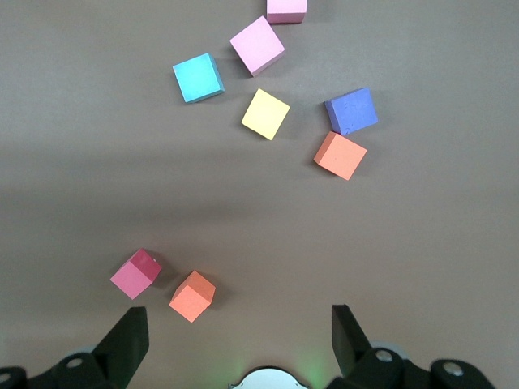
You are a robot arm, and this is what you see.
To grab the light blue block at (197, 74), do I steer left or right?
left
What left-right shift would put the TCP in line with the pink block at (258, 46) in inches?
0.4 to the right
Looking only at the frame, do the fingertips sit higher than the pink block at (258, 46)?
no
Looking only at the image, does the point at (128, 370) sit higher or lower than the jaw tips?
lower
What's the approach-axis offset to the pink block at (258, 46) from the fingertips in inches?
13.7
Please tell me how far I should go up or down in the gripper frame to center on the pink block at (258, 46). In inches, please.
9.9 up
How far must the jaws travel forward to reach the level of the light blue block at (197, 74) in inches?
14.2
